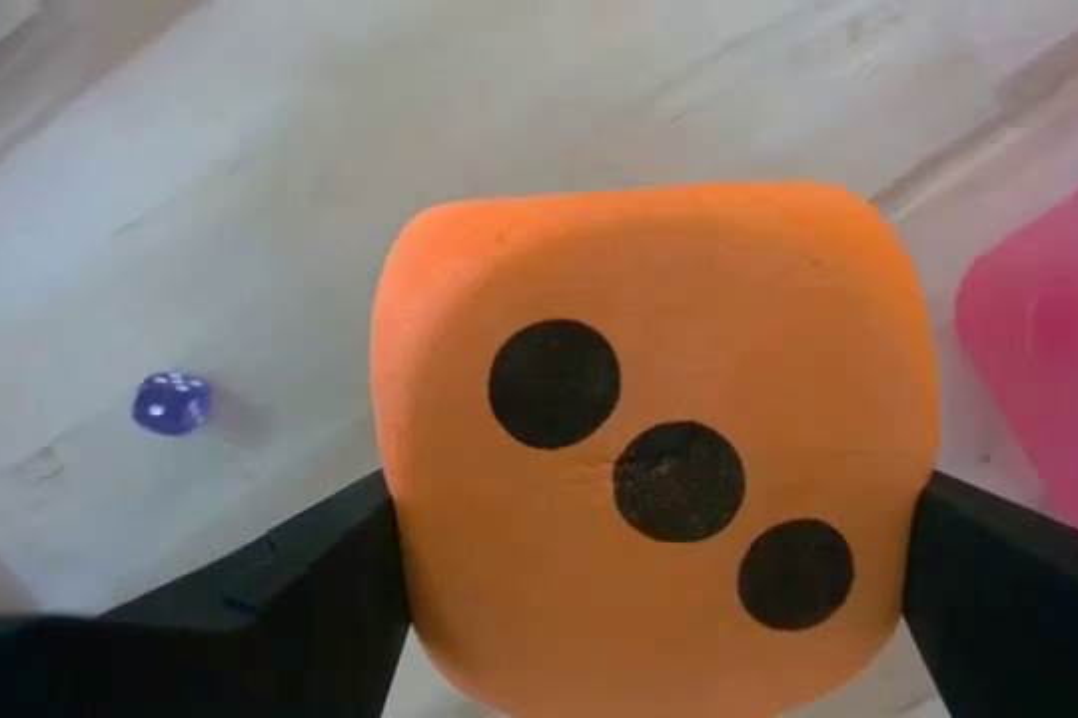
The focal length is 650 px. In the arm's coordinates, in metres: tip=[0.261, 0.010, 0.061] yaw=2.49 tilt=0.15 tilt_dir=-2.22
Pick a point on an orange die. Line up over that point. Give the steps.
Orange die: pixel (655, 377)
Where the gripper would land: (656, 477)
Gap right in the picture ≈ -0.002 m
Gap up in the picture ≈ 0.022 m
Picture right, in the arm's axes = (cos(yaw), sin(yaw)) = (cos(2.49), sin(2.49)) = (-0.795, 0.606)
Picture up, in the arm's axes = (-sin(yaw), cos(yaw)) = (-0.606, -0.795)
Move = gap right × picture right + gap up × picture up = -0.002 × (-0.795, 0.606) + 0.022 × (-0.606, -0.795) = (-0.012, -0.019) m
Target = tip + move = (0.261, 0.010) + (-0.012, -0.019) = (0.249, -0.009) m
Length of the move = √((-0.012)² + (-0.019)²) = 0.022 m
Already lined up (within 0.02 m)? 0.022 ≥ 0.02, so no
